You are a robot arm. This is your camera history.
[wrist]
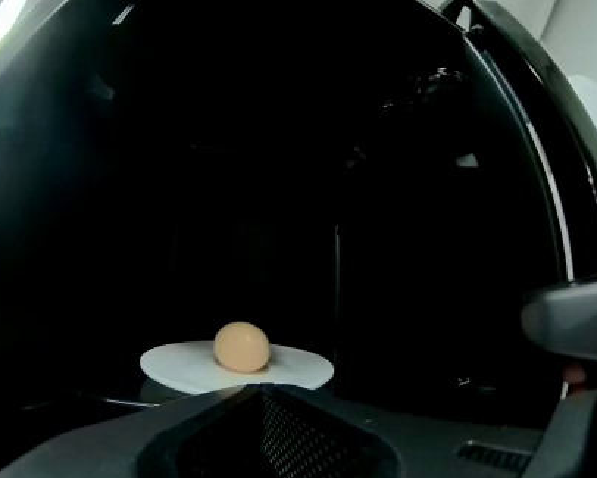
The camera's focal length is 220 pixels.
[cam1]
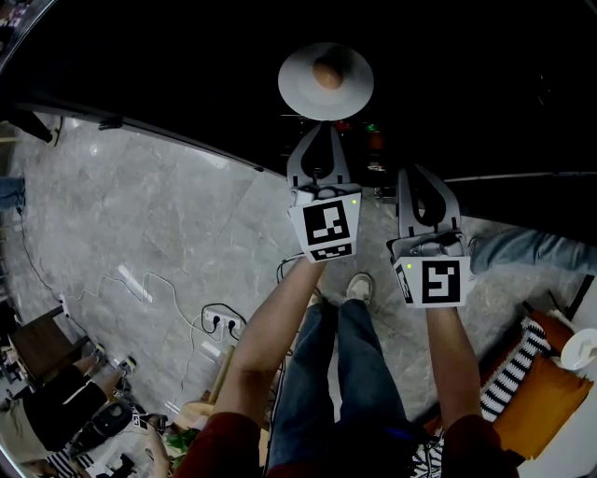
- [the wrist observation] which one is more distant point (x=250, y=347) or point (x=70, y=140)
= point (x=250, y=347)
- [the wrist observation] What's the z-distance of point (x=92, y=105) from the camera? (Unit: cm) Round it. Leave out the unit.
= 10
